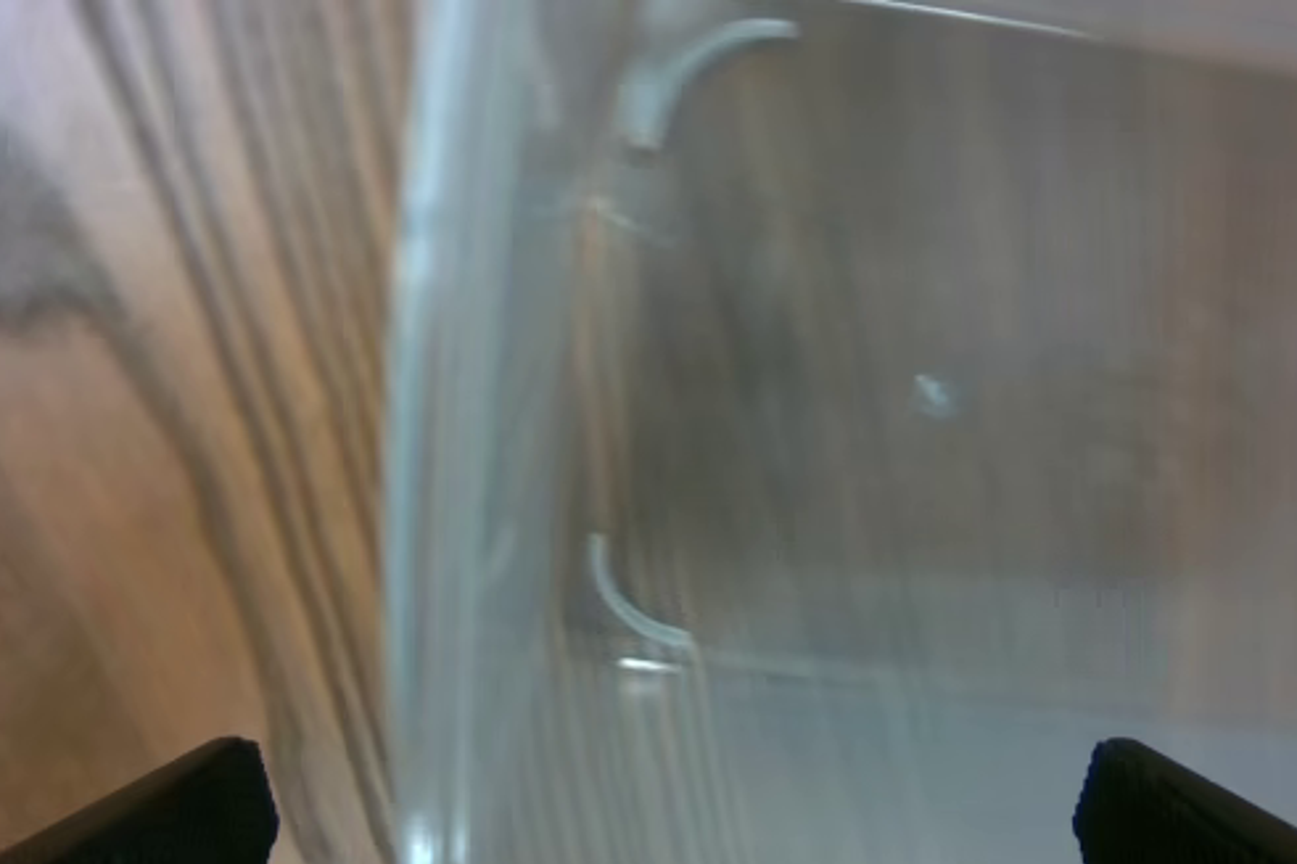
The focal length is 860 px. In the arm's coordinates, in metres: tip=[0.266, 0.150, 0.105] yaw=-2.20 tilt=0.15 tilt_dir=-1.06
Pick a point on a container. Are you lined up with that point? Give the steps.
Container: pixel (960, 352)
Going straight down, the gripper lands at: (647, 462)
Gap right in the picture ≈ 0.074 m
Gap up in the picture ≈ 0.027 m
Picture right, in the arm's axes = (cos(yaw), sin(yaw)) = (cos(-2.20), sin(-2.20)) = (-0.589, -0.808)
Picture up, in the arm's axes = (-sin(yaw), cos(yaw)) = (0.808, -0.589)
Move = gap right · picture right + gap up · picture up = 0.074 · (-0.589, -0.808) + 0.027 · (0.808, -0.589) = (-0.022, -0.076) m
Target = tip + move = (0.266, 0.150) + (-0.022, -0.076) = (0.244, 0.074) m
Distance to move = √((-0.022)² + (-0.076)²) = 0.079 m
Lined up (within 0.02 m)? 0.079 ≥ 0.02, so no
